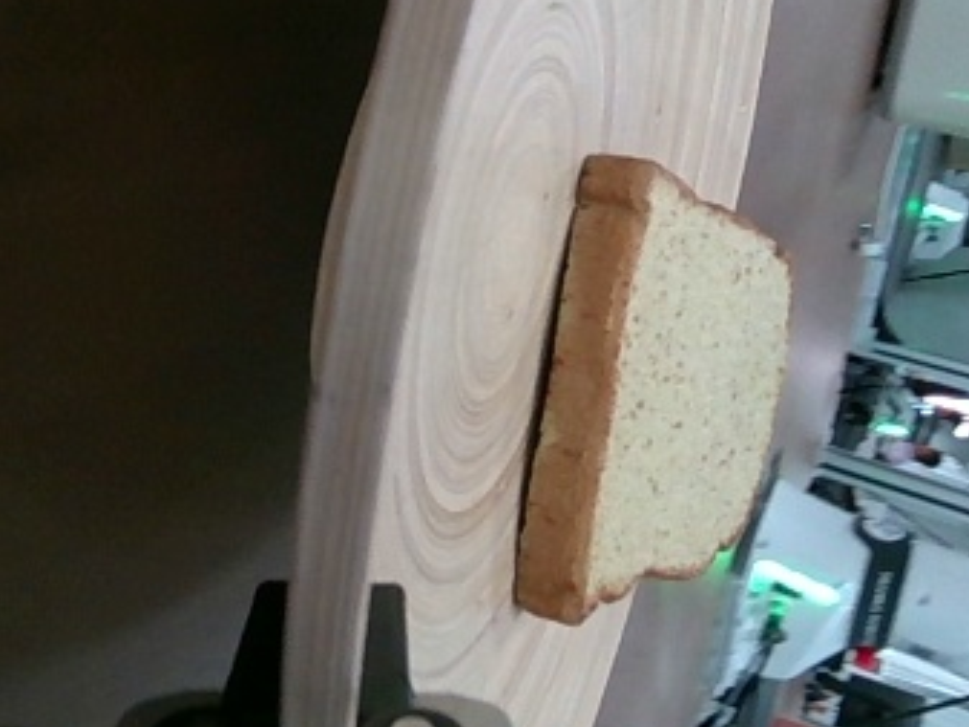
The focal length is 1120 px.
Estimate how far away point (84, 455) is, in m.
0.185
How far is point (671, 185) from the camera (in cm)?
23.8
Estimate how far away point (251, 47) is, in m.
0.200
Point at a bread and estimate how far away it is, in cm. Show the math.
Pixel: (668, 352)
Edge pixels: (629, 589), (695, 195)
Span in pixels = √((695 − 629)² + (589 − 195)²) = 399 px
Real span ≈ 9.3 cm
Depth = focal length × real span / span in pixels = 1120 × 9.3 / 399 = 26.1 cm
